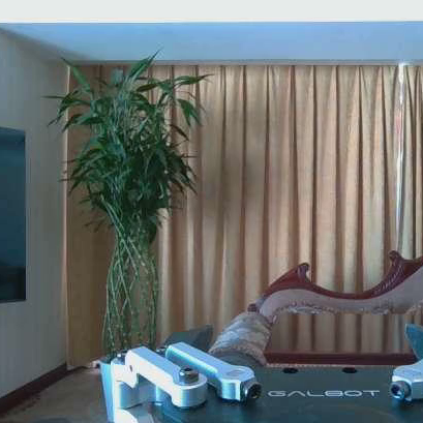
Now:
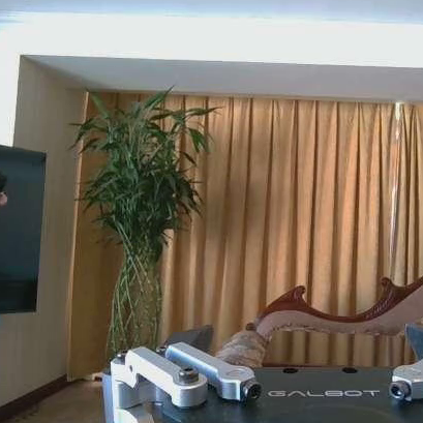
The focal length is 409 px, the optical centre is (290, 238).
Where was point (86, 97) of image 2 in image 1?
[68, 72]
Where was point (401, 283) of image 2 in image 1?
[410, 257]
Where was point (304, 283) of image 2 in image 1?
[308, 260]
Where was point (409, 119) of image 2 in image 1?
[413, 81]
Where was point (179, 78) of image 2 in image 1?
[165, 44]
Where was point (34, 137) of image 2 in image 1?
[12, 113]
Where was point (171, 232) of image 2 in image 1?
[164, 211]
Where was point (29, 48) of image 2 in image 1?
out of view
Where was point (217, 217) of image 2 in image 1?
[214, 194]
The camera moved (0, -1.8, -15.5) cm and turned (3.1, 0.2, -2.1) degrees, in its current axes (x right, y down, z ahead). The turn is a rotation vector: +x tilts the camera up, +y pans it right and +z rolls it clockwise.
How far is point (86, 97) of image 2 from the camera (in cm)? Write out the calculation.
In image 1: (68, 72)
Lens distortion: small
Without the rotation = (68, 72) rotated by (-3.1, -0.2, 2.1) degrees = (76, 89)
Disparity in x = 76 - 86 = -10 px
Pixels from centre = 76 - 290 = -214 px
Depth = (focal length * move right - pixels from centre * move ahead) / disparity = (409 * 0 - (-214) * (-15.5)) / (-10) = (0 - 3317) / (-10) = -3317 / (-10) = 331.7 cm
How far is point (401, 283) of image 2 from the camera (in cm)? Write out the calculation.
In image 1: (410, 257)
Lens distortion: small
Without the rotation = (410, 257) rotated by (-3.1, -0.2, 2.1) degrees = (408, 284)
Disparity in x = 408 - 401 = 7 px, too small to triangulate
Estimated depth ~ 320.6 cm
